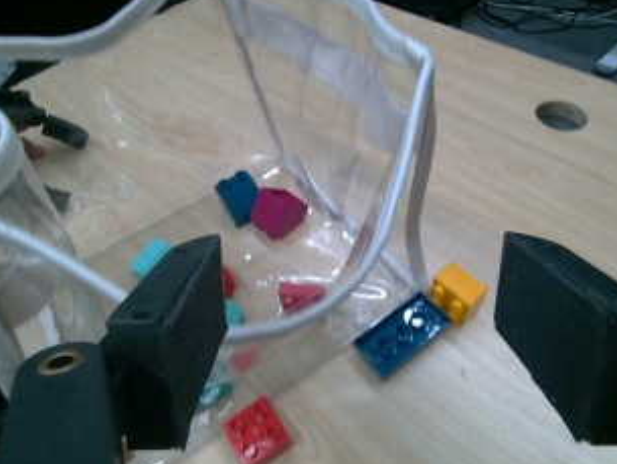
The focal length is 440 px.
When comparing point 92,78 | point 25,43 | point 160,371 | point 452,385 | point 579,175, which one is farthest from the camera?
point 92,78

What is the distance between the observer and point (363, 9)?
202 mm

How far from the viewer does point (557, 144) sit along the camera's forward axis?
410mm

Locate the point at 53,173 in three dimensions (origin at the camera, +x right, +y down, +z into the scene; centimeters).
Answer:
(-26.0, -6.0, 45.6)

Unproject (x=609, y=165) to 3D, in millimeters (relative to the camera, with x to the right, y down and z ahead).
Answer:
(275, -61, 389)

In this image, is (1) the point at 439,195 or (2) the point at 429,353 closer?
(2) the point at 429,353

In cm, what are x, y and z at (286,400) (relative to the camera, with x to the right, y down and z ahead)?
(-1.4, 11.1, 29.2)

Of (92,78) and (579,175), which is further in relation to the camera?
(92,78)

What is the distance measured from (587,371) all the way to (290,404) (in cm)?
24.6

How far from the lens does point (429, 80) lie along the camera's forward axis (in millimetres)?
159

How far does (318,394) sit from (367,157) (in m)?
0.229

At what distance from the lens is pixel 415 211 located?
0.891 ft

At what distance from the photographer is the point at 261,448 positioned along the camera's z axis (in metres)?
0.257

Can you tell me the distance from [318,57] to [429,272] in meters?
0.178

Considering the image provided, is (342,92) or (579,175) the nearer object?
(342,92)

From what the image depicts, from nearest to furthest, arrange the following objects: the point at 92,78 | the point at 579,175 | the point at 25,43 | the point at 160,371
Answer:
the point at 160,371
the point at 25,43
the point at 579,175
the point at 92,78

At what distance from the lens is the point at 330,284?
34.1 centimetres

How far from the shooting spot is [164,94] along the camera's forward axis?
525 mm

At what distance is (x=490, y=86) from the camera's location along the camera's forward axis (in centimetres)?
47.5

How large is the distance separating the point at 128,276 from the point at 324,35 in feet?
0.798

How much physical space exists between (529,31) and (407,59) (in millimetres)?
1902

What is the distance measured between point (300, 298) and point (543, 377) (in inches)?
9.01

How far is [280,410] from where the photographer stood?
11.34 inches
